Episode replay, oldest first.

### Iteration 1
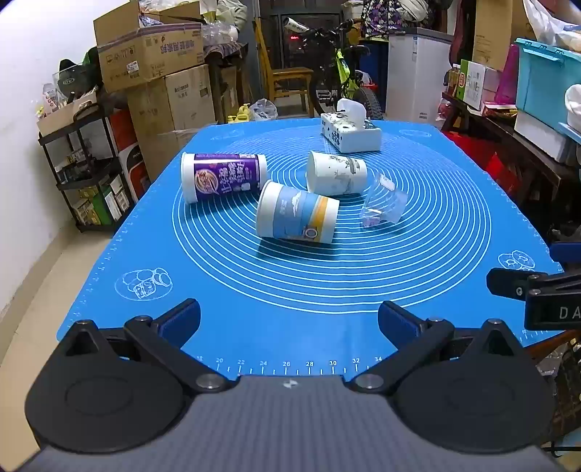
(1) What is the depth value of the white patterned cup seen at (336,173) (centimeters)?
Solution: 35.9 cm

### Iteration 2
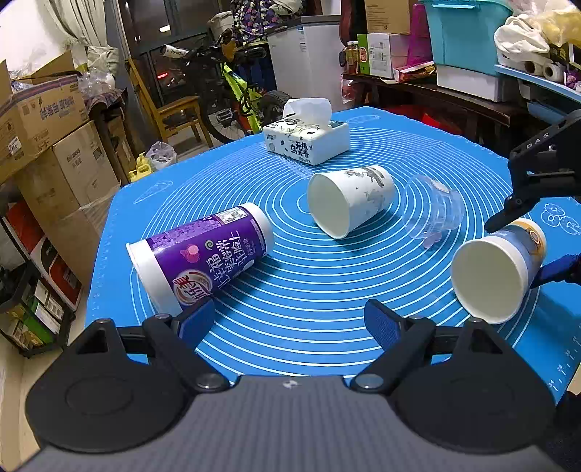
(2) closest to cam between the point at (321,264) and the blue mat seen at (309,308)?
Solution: The blue mat seen at (309,308)
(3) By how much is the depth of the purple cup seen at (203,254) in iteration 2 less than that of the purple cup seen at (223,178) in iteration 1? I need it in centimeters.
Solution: 15.7 cm
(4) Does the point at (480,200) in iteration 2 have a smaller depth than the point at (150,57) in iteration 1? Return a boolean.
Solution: True
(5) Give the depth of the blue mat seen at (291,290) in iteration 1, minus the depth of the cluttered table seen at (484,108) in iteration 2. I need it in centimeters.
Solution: -31.9 cm
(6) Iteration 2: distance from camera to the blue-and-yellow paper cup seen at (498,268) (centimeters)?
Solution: 14.0 cm
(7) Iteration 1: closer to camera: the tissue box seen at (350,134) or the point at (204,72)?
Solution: The tissue box seen at (350,134)
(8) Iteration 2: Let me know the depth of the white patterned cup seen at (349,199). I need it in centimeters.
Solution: 24.0 cm
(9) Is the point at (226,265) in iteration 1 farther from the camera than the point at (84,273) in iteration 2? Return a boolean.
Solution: False
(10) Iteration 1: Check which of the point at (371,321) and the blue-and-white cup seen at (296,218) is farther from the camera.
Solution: The blue-and-white cup seen at (296,218)
